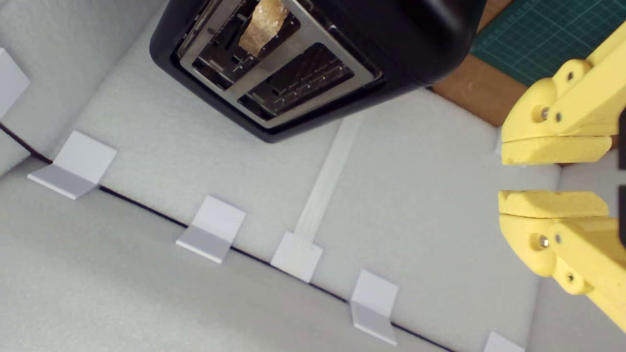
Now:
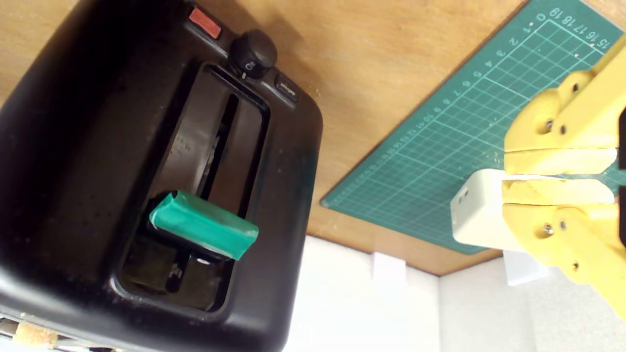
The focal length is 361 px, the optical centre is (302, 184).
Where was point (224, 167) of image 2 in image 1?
out of view
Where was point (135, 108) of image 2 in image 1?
out of view
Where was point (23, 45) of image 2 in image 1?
out of view
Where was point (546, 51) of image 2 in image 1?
out of view
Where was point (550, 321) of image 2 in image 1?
out of view
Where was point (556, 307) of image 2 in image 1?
out of view
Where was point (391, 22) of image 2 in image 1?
out of view
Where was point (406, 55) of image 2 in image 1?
out of view
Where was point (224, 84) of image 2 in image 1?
out of view
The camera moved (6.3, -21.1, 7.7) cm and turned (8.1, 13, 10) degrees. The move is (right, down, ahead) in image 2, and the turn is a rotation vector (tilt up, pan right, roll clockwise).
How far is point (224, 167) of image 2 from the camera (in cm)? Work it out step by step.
Same point in image 1: out of view, so can't triangulate
Estimated depth ≈ 28.5 cm
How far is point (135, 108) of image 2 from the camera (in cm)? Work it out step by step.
Same point in image 1: out of view, so can't triangulate
Estimated depth ≈ 25.0 cm
